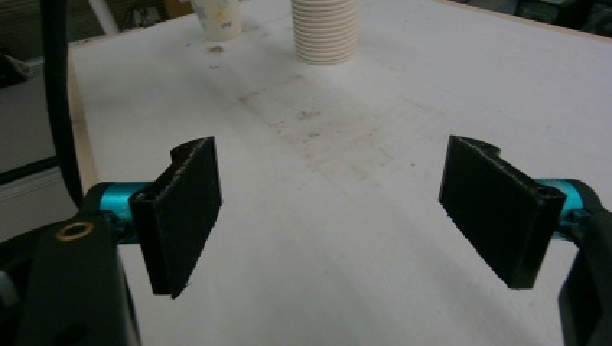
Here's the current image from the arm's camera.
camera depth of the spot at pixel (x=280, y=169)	235 mm
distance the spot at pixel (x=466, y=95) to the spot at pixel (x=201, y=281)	268 mm
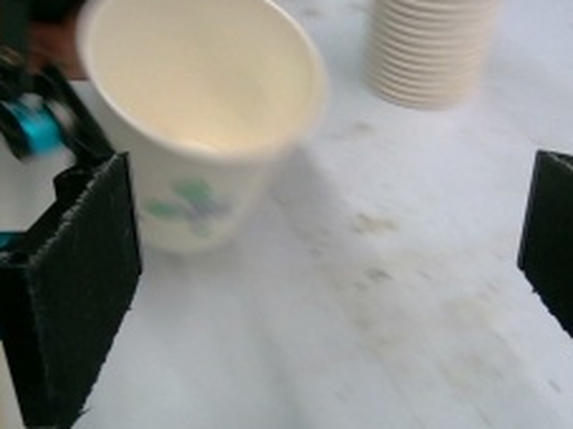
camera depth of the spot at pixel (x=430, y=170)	297 mm
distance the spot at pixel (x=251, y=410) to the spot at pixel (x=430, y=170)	161 mm
